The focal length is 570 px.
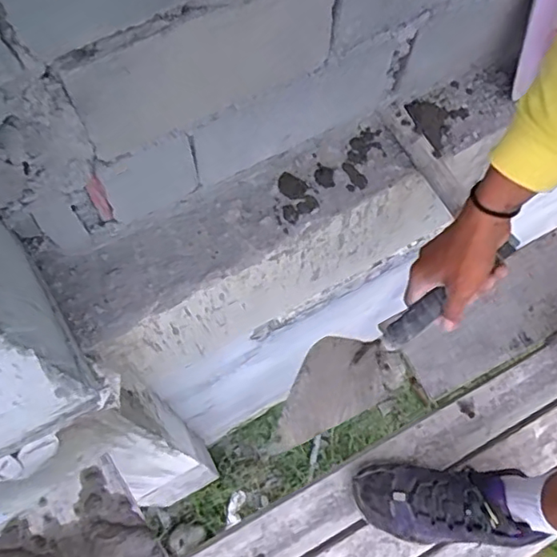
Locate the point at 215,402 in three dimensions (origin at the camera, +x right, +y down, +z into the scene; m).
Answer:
(-0.264, 0.523, 2.382)

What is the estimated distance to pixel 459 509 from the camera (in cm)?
72.9

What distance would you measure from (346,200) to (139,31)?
49.9 cm

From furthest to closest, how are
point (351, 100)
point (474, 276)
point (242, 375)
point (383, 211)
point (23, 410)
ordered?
point (242, 375), point (383, 211), point (351, 100), point (23, 410), point (474, 276)

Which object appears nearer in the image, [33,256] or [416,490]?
[416,490]

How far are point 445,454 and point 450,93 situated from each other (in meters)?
0.676

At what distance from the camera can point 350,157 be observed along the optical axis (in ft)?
3.481

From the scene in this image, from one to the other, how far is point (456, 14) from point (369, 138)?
9.91 inches

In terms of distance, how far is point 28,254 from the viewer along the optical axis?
889mm

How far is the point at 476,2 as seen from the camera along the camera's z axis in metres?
0.938

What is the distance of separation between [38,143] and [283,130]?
1.312ft

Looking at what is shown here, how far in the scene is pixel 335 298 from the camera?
2077 mm

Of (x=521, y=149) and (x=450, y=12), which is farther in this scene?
(x=450, y=12)

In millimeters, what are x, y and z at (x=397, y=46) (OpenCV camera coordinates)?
(196, -381, 933)

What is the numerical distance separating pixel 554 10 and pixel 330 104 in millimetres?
445

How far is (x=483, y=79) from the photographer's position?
1.109 metres

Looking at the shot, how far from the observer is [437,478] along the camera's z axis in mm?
760

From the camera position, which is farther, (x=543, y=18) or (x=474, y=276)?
(x=543, y=18)

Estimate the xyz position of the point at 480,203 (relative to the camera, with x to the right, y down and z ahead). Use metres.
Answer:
(0.186, -0.069, 0.523)

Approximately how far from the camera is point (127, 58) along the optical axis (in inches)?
26.40

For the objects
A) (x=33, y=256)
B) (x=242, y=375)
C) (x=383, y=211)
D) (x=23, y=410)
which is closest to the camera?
(x=23, y=410)

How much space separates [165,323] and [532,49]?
0.837m

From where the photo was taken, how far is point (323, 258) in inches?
45.70
